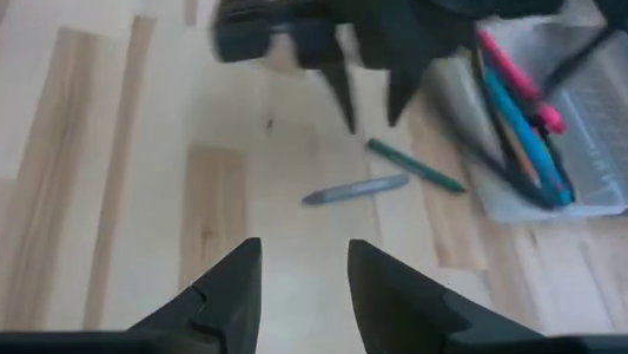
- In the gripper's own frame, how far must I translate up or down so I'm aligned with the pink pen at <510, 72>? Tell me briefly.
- It's 32mm up.
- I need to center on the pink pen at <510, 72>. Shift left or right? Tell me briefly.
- For the pink pen at <510, 72>, it's right.
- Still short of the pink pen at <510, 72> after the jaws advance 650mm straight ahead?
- no
